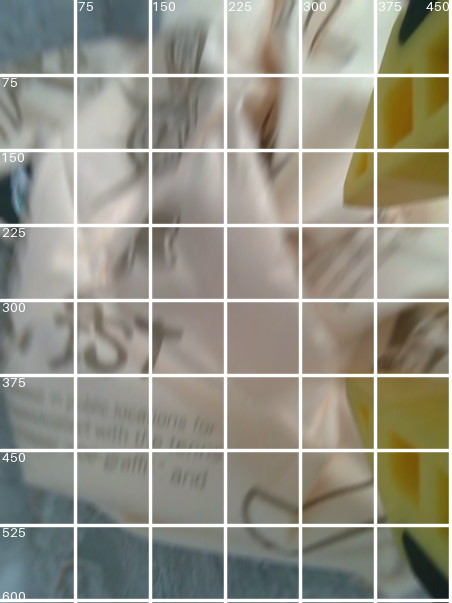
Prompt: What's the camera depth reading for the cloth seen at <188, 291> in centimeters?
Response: 12.9 cm

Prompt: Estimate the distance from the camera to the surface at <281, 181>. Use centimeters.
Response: 13.1 cm

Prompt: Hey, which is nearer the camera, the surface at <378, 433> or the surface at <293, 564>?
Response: the surface at <378, 433>

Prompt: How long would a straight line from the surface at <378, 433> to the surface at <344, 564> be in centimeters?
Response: 8.2 cm

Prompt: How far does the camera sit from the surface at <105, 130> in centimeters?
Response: 18.1 cm

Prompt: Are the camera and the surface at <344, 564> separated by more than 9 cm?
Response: yes

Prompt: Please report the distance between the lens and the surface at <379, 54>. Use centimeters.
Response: 13.8 cm

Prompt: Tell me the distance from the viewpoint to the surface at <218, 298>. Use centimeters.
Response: 12.6 cm

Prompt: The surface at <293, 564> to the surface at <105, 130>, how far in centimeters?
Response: 20.0 cm

